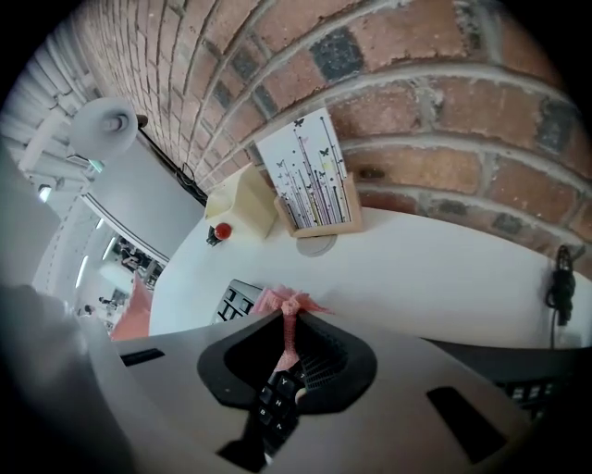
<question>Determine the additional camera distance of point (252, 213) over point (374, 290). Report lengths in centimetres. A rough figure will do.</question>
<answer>11 cm</answer>
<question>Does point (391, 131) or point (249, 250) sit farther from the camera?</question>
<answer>point (249, 250)</answer>
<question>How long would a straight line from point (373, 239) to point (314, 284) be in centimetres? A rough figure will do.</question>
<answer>8 cm</answer>
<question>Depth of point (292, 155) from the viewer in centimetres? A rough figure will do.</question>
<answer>14 cm</answer>
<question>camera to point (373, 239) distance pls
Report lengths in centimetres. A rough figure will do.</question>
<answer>14 cm</answer>
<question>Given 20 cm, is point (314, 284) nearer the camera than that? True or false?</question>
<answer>true</answer>
